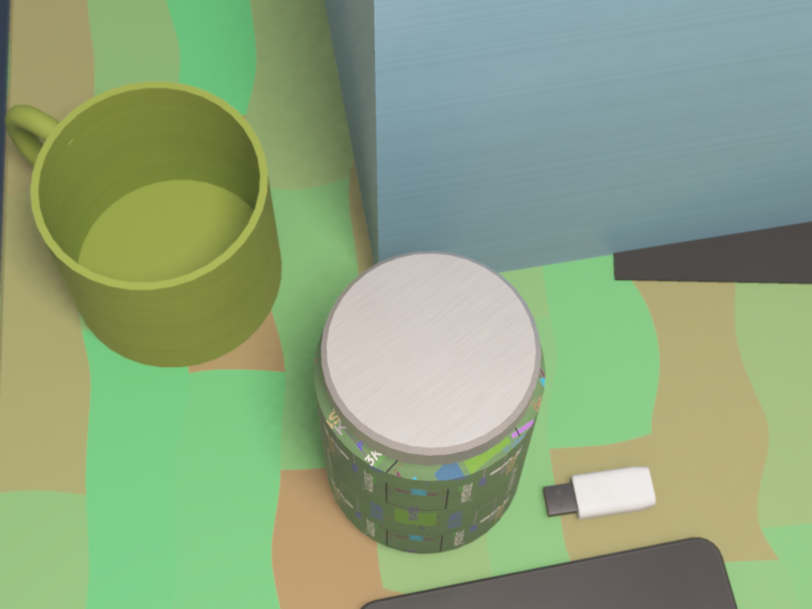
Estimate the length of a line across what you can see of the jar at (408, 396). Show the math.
Real span ≈ 7.8 cm
Edge pixels: (314, 371), (532, 430)
Span in pixels = √((532 − 314)² + (430 − 371)²) = 226 px
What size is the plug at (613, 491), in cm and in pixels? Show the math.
Real span ≈ 4.4 cm
Edge pixels: (545, 502), (652, 486)
Span in pixels = √((652 − 545)² + (502 − 486)²) = 108 px
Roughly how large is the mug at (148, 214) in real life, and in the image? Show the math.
Real span ≈ 11.9 cm
Edge pixels: (125, 85), (176, 367)
Span in pixels = √((176 − 125)² + (367 − 85)²) = 287 px
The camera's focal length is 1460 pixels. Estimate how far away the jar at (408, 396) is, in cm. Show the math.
Distance = focal length × real span ÷ span in pixels = 1460 × 7.8 ÷ 226 = 50.4 cm
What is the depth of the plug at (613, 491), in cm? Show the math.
Distance = focal length × real span ÷ span in pixels = 1460 × 4.4 ÷ 108 = 59.5 cm
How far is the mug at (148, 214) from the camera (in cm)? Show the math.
Distance = focal length × real span ÷ span in pixels = 1460 × 11.9 ÷ 287 = 60.5 cm
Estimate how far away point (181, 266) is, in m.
0.64
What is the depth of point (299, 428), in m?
0.61
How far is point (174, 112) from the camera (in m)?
0.60
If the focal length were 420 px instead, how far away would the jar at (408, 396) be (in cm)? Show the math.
Distance = focal length × real span ÷ span in pixels = 420 × 7.8 ÷ 226 = 14.5 cm
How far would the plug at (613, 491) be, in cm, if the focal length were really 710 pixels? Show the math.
Distance = focal length × real span ÷ span in pixels = 710 × 4.4 ÷ 108 = 28.9 cm
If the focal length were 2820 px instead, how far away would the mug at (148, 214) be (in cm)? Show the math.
Distance = focal length × real span ÷ span in pixels = 2820 × 11.9 ÷ 287 = 116.9 cm
